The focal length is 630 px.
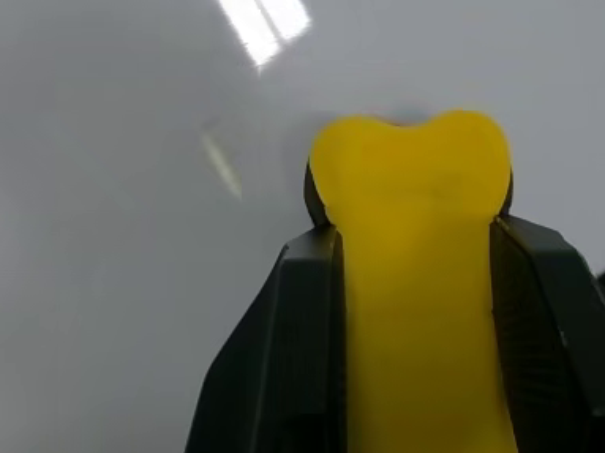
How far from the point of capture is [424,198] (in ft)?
0.31

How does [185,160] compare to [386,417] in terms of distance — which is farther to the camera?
[185,160]

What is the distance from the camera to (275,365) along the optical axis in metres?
0.07

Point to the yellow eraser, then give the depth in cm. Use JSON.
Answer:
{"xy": [414, 281], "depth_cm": 9.2}

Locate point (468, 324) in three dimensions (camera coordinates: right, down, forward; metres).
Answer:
(0.024, 0.014, 0.090)

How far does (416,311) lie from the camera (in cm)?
9.1

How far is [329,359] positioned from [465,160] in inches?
1.71

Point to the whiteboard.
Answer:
[93,281]

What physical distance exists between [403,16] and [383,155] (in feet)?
0.12

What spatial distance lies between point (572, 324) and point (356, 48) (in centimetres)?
7.1

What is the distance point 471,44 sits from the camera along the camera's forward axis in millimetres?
118

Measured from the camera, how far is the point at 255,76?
0.12 meters

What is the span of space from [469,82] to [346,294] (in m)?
0.05

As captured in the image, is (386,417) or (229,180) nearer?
(386,417)

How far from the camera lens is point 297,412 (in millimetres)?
63

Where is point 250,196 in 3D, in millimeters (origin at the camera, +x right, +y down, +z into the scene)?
(-10, -6, 117)

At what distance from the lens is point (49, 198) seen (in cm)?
11.4

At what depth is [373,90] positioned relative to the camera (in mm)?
118

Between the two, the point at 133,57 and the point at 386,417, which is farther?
the point at 133,57
